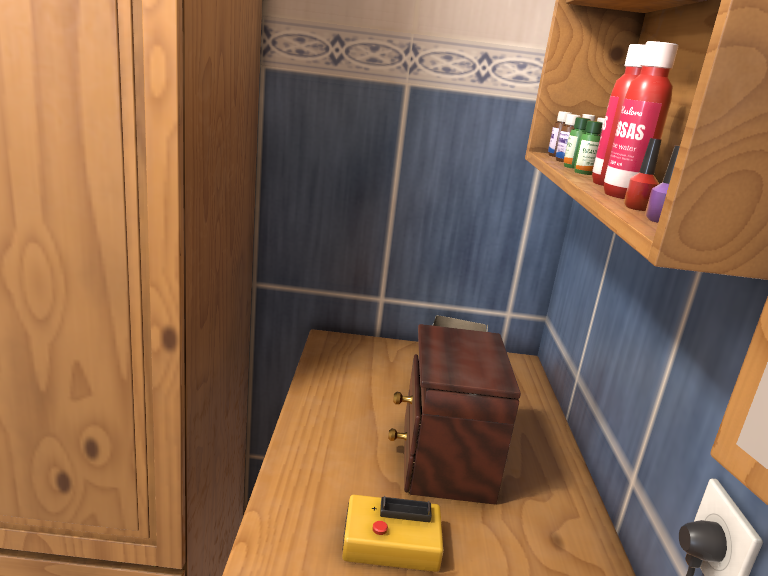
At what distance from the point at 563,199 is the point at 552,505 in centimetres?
59.3

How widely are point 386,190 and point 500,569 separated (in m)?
0.712

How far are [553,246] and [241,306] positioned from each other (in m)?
0.632

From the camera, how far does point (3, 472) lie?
93.2 centimetres

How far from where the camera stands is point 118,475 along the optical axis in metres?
0.926

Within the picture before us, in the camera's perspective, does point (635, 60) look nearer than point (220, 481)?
Yes

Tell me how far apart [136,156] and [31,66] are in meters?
0.153

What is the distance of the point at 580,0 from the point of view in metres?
0.846

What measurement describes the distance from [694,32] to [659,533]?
23.68 inches

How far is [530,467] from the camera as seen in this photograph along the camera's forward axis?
909mm

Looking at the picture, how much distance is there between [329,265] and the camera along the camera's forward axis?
123.6 centimetres

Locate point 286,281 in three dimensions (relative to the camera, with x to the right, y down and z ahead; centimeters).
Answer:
(-20.3, -1.4, 125.2)

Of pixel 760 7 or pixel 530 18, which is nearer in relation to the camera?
pixel 760 7

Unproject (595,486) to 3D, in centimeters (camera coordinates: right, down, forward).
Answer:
(31.1, 29.2, 88.5)

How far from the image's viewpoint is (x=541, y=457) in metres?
0.936

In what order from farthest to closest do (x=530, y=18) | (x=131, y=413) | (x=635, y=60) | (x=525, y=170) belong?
(x=525, y=170) → (x=530, y=18) → (x=131, y=413) → (x=635, y=60)

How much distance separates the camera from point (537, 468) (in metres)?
0.909

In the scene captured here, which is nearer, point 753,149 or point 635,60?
point 753,149

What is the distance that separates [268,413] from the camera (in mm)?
1367

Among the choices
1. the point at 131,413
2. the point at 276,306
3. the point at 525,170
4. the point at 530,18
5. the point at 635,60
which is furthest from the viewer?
the point at 276,306

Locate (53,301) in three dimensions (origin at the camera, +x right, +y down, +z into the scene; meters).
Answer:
(-0.454, 0.019, 0.826)

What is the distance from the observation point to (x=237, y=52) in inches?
37.31

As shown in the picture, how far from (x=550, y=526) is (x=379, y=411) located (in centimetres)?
32.9
